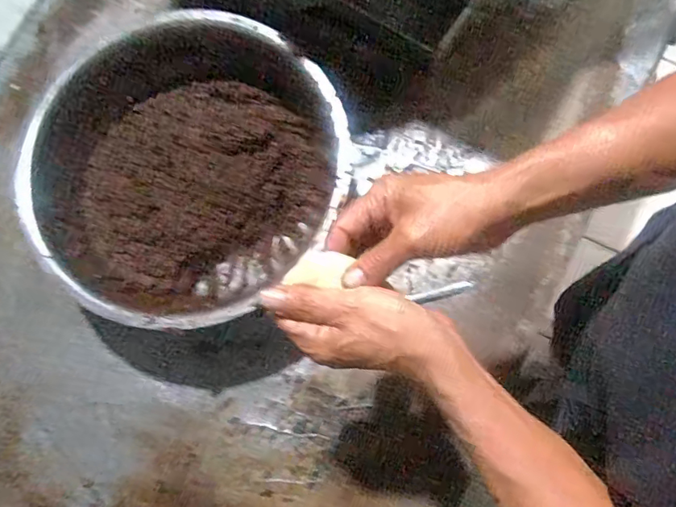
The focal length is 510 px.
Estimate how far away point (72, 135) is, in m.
0.55
